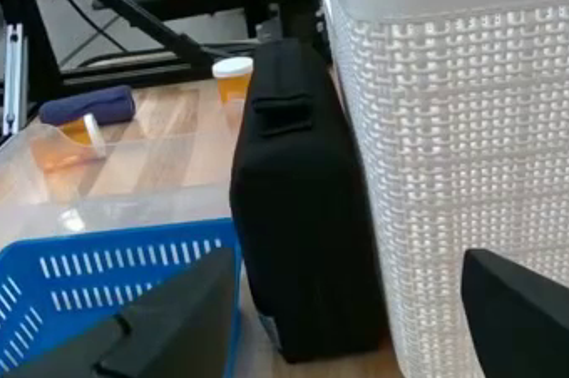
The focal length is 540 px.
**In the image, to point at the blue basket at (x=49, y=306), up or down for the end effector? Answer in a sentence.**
To point right at the blue basket at (x=49, y=306), the image-frame shift for the gripper is down.

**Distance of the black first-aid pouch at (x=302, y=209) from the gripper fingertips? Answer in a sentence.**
Right now, the black first-aid pouch at (x=302, y=209) is 14.1 cm from the gripper tips.

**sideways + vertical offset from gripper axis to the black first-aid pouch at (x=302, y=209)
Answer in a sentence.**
The in-plane displacement from the gripper axis to the black first-aid pouch at (x=302, y=209) amounts to 1.0 cm left and 4.7 cm down.

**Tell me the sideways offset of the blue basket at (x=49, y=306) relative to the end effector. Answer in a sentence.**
The horizontal offset in the image from the tool tip to the blue basket at (x=49, y=306) is 17.3 cm left.

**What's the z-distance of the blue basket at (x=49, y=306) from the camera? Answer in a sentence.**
The camera is separated from the blue basket at (x=49, y=306) by 35.1 cm.

